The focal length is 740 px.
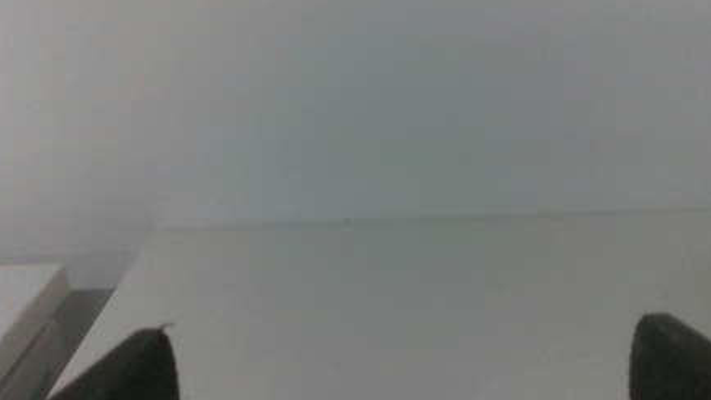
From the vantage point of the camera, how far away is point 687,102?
0.604 metres

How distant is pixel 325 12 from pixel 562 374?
326 millimetres

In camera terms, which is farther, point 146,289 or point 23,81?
point 23,81

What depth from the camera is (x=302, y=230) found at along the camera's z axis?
64.6cm

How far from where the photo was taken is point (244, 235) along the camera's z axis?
2.110ft

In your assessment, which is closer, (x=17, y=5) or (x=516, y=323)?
(x=516, y=323)

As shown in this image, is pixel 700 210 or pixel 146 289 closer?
pixel 146 289

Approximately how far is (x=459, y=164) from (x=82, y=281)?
355 millimetres

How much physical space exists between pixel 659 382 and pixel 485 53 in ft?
1.679

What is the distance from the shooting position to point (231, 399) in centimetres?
43.6

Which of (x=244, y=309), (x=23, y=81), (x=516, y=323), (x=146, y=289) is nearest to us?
(x=516, y=323)

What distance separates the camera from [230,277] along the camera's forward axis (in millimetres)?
575

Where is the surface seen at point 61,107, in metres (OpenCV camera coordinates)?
(-0.241, -0.076, 0.622)

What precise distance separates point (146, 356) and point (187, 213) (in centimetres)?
56.4

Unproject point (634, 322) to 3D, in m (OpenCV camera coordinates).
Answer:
(0.182, 0.080, 0.479)

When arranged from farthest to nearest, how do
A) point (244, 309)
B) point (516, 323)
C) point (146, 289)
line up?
point (146, 289), point (244, 309), point (516, 323)

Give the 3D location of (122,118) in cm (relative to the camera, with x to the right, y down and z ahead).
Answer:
(-19.3, -6.7, 62.4)

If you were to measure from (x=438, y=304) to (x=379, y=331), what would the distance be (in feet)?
0.173

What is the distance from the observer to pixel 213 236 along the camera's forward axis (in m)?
0.644

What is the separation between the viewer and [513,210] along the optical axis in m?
0.647

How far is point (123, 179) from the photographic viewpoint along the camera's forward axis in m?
0.645

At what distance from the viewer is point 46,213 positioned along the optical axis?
0.661 m

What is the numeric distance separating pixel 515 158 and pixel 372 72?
142 millimetres
